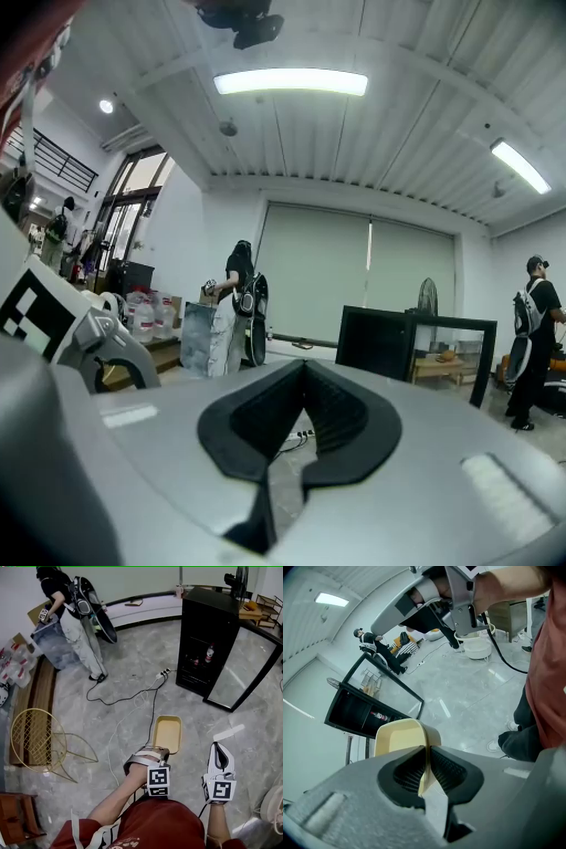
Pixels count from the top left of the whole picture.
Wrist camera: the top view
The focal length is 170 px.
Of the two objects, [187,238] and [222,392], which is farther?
[187,238]

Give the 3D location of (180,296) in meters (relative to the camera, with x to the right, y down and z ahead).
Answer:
(-1.628, 0.205, 2.491)

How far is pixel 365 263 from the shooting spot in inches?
92.95

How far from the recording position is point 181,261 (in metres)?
2.565

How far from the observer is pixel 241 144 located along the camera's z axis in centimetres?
182.5

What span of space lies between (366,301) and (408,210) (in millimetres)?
1663

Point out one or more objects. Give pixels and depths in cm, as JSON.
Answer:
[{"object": "fridge", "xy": [393, 343], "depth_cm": 69.6}]

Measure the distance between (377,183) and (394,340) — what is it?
2.453 meters

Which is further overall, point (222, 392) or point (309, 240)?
point (309, 240)

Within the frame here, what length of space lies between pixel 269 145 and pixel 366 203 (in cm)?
164.5

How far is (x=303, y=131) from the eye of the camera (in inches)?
58.33

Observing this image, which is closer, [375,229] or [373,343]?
[373,343]

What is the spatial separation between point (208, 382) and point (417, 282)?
3071 millimetres

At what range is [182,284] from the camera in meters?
2.509

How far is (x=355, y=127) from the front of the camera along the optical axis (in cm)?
125.9

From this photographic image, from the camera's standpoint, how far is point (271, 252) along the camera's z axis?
2540 millimetres

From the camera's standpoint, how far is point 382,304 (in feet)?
7.370

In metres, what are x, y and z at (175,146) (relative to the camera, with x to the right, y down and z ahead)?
(-1.498, -1.784, 1.676)
